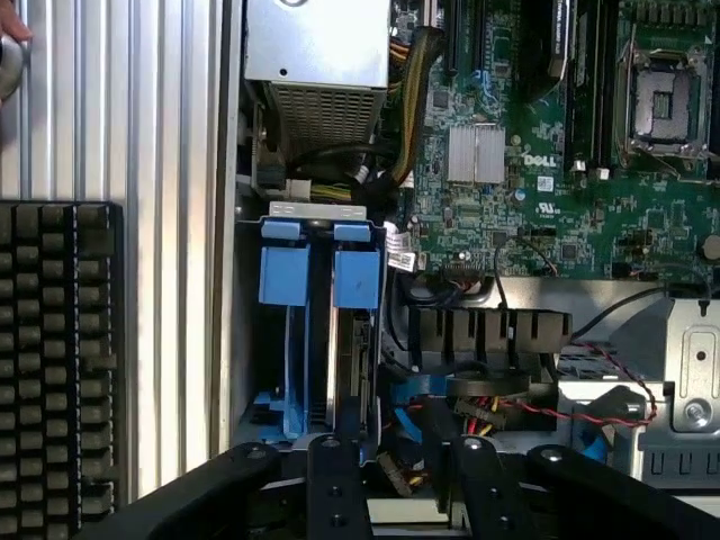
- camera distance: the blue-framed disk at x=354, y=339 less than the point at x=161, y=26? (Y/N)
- Y.
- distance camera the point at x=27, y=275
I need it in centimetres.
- 31.4 centimetres.
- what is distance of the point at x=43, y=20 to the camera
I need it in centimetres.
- 34.3 centimetres.
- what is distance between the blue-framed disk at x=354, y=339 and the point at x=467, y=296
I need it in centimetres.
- 17.7 centimetres.
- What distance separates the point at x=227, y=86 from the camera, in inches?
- 7.3 inches.
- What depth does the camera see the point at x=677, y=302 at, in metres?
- 0.279 metres.
